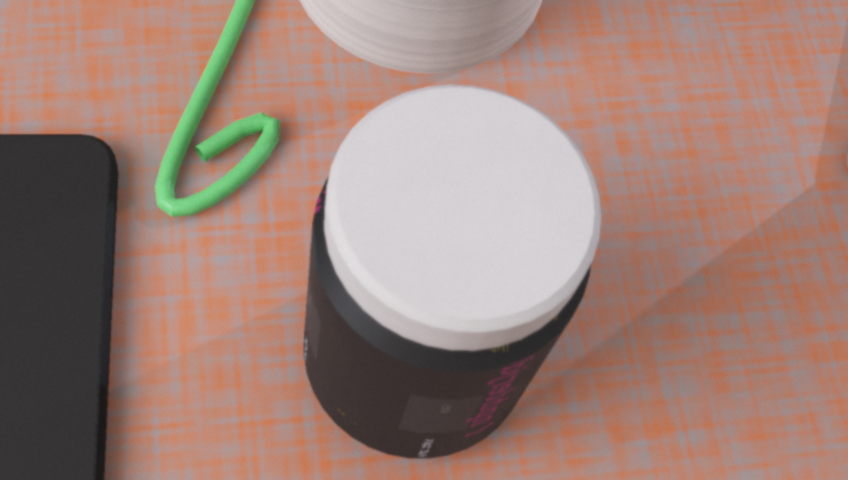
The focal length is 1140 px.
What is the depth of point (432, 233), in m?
0.239
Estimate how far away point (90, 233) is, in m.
0.328
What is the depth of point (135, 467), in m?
0.309
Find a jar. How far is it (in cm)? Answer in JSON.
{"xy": [444, 266], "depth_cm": 23.6}
